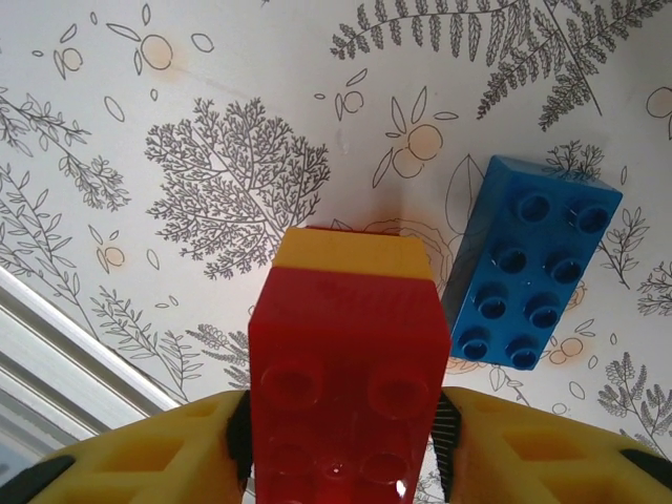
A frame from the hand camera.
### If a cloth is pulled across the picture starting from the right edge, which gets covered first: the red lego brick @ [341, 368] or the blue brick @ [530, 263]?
the blue brick

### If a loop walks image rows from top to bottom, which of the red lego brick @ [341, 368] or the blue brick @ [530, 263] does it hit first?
the blue brick

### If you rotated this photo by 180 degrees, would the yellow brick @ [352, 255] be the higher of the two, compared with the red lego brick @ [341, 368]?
no

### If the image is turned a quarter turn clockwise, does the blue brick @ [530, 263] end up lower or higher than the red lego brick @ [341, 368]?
lower

